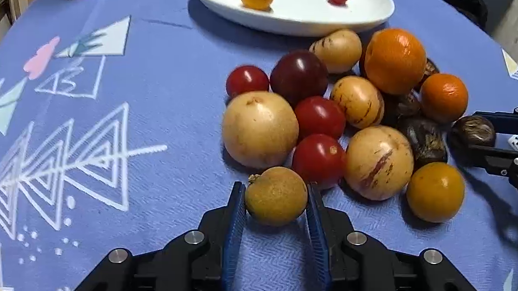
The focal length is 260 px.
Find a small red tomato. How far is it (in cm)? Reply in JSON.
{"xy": [320, 157], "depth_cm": 12.8}
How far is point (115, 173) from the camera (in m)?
0.138
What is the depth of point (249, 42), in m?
0.238
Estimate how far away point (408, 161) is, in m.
0.130
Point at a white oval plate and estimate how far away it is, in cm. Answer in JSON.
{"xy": [301, 11], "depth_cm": 28.1}
